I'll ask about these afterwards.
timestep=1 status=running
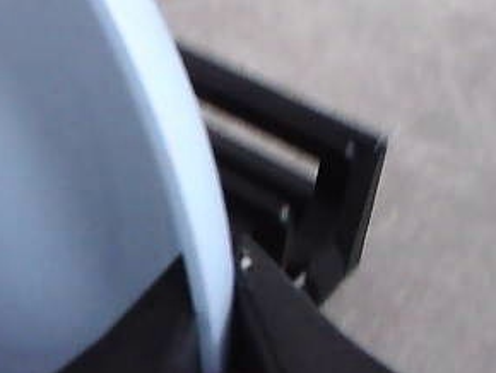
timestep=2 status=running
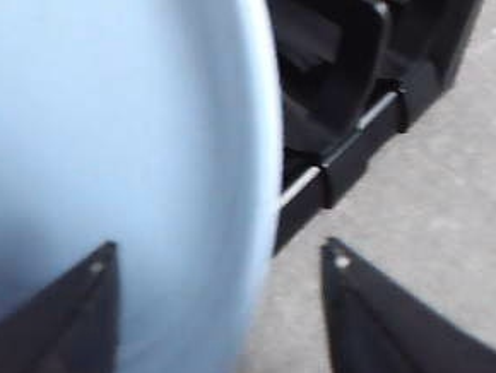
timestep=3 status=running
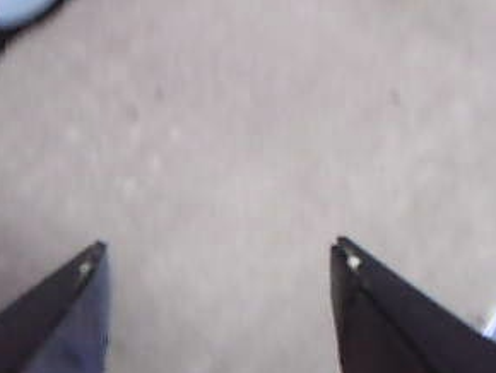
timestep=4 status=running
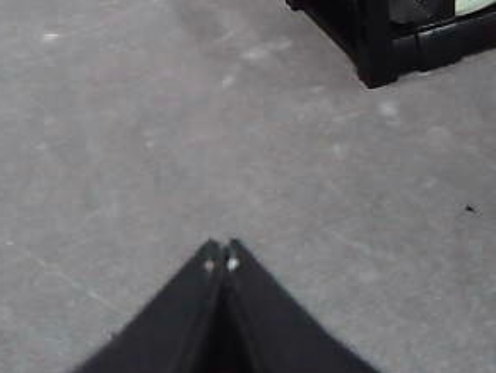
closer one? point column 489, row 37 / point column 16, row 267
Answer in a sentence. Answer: That's point column 16, row 267.
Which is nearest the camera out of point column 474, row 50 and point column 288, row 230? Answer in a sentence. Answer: Point column 288, row 230 is in front.
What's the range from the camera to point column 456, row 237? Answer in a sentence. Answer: The depth is 30.3 cm.
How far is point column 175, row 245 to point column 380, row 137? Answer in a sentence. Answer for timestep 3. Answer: I'd say 15.9 cm.
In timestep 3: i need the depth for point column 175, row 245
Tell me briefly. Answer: Roughly 47.0 cm.
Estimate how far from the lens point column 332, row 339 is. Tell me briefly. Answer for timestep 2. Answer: About 9.7 cm.
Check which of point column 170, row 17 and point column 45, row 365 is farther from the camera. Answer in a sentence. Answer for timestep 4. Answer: Point column 170, row 17 is further.
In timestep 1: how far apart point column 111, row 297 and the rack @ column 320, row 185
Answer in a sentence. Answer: I get 19.6 cm.
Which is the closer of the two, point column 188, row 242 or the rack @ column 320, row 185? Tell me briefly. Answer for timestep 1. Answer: Point column 188, row 242, I think.
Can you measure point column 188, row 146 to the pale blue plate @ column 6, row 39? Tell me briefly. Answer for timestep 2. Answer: Looks like 5.7 cm.
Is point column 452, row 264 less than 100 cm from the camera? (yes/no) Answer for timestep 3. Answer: yes
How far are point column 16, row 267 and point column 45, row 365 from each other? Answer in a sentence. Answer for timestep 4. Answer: I'd say 5.5 cm.
